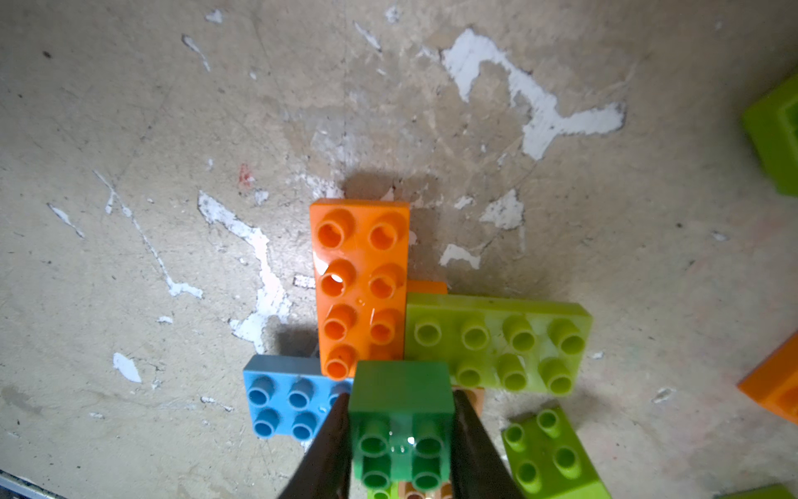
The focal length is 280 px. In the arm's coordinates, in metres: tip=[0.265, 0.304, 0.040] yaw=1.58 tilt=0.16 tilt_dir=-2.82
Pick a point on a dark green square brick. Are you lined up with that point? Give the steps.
Dark green square brick: at (401, 414)
Going straight down, the gripper lands at: (399, 408)
Gap right in the picture ≈ 0.001 m
Gap up in the picture ≈ 0.009 m, ignoring height (the point only appears below the landing spot because of the viewpoint)
Picture right, in the arm's axes = (cos(yaw), sin(yaw)) = (cos(1.58), sin(1.58)) = (-0.009, 1.000)
Picture up, in the arm's axes = (-sin(yaw), cos(yaw)) = (-1.000, -0.009)
Move = gap right × picture right + gap up × picture up = 0.001 × (-0.009, 1.000) + 0.009 × (-1.000, -0.009) = (-0.009, 0.001) m
New position = tip + move = (0.265, 0.304) + (-0.009, 0.001) = (0.256, 0.305) m
Length of the move = √((-0.009)² + 0.001²) = 0.009 m
Lined up (within 0.02 m)? 0.009 < 0.02, so yes
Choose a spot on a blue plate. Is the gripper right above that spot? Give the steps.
Blue plate: at (284, 401)
Going straight down, the gripper lands at: (399, 408)
Gap right in the picture ≈ -0.047 m
Gap up in the picture ≈ -0.015 m, ignoring height (the point only appears above the landing spot because of the viewpoint)
Picture right, in the arm's axes = (cos(yaw), sin(yaw)) = (cos(1.58), sin(1.58)) = (-0.009, 1.000)
Picture up, in the arm's axes = (-sin(yaw), cos(yaw)) = (-1.000, -0.009)
Move = gap right × picture right + gap up × picture up = -0.047 × (-0.009, 1.000) + (-0.015) × (-1.000, -0.009) = (0.015, -0.047) m
New position = tip + move = (0.265, 0.304) + (0.015, -0.047) = (0.280, 0.257) m
Length of the move = √(0.015² + (-0.047)²) = 0.049 m
Lined up (within 0.02 m)? 0.049 ≥ 0.02, so no
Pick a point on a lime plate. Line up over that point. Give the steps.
Lime plate: at (497, 340)
Going straight down, the gripper lands at: (399, 408)
Gap right in the picture ≈ 0.035 m
Gap up in the picture ≈ 0.018 m
Picture right, in the arm's axes = (cos(yaw), sin(yaw)) = (cos(1.58), sin(1.58)) = (-0.009, 1.000)
Picture up, in the arm's axes = (-sin(yaw), cos(yaw)) = (-1.000, -0.009)
Move = gap right × picture right + gap up × picture up = 0.035 × (-0.009, 1.000) + 0.018 × (-1.000, -0.009) = (-0.018, 0.035) m
New position = tip + move = (0.265, 0.304) + (-0.018, 0.035) = (0.247, 0.339) m
Length of the move = √((-0.018)² + 0.035²) = 0.039 m
Lined up already (within 0.02 m)? 0.039 ≥ 0.02, so no
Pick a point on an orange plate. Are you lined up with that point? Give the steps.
Orange plate: at (361, 284)
Going straight down, the gripper lands at: (399, 408)
Gap right in the picture ≈ -0.013 m
Gap up in the picture ≈ 0.037 m
Picture right, in the arm's axes = (cos(yaw), sin(yaw)) = (cos(1.58), sin(1.58)) = (-0.009, 1.000)
Picture up, in the arm's axes = (-sin(yaw), cos(yaw)) = (-1.000, -0.009)
Move = gap right × picture right + gap up × picture up = -0.013 × (-0.009, 1.000) + 0.037 × (-1.000, -0.009) = (-0.037, -0.013) m
New position = tip + move = (0.265, 0.304) + (-0.037, -0.013) = (0.228, 0.291) m
Length of the move = √((-0.037)² + (-0.013)²) = 0.039 m
Lined up (within 0.02 m)? 0.039 ≥ 0.02, so no
